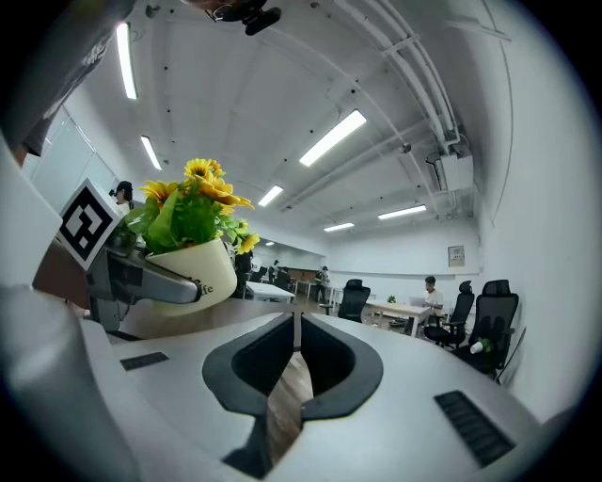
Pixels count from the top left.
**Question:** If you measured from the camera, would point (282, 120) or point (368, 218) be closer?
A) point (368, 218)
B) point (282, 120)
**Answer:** B)

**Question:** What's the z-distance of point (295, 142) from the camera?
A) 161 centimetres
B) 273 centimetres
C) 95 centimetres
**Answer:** B)

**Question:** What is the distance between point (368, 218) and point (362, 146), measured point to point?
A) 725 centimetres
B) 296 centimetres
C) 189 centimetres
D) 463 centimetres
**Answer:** B)

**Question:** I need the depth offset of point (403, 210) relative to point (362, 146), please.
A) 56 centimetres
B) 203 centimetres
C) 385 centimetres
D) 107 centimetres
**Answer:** A)

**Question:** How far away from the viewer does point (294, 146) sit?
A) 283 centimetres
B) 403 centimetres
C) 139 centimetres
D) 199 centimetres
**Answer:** A)

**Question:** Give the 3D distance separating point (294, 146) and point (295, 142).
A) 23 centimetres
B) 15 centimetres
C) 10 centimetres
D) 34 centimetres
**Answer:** C)

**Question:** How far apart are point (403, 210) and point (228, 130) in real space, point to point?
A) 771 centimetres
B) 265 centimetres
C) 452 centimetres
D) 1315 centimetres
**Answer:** C)

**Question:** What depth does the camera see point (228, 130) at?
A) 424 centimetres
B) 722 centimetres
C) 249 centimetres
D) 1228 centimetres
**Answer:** C)

